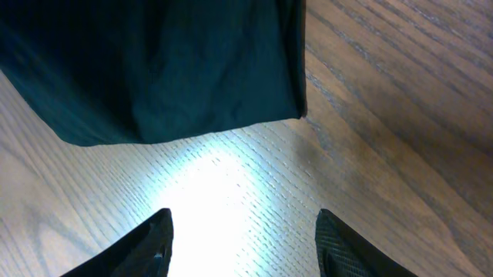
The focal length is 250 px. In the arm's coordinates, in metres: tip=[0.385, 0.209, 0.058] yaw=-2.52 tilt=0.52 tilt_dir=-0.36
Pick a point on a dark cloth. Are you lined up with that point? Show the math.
Dark cloth: at (151, 71)
Spot straight below the gripper: (276, 192)
Error right in the picture ≈ -0.092 m
Error up in the picture ≈ 0.082 m
Picture right, in the arm's axes = (cos(yaw), sin(yaw)) = (cos(-2.52), sin(-2.52)) = (-0.813, -0.582)
Picture up, in the arm's axes = (-sin(yaw), cos(yaw)) = (0.582, -0.813)
Move = error right × picture right + error up × picture up = -0.092 × (-0.813, -0.582) + 0.082 × (0.582, -0.813) = (0.123, -0.013) m
Target = tip + move = (0.385, 0.209) + (0.123, -0.013) = (0.508, 0.196) m
Length of the move = √(0.123² + (-0.013)²) = 0.124 m
Lined up (within 0.02 m)? 0.124 ≥ 0.02, so no
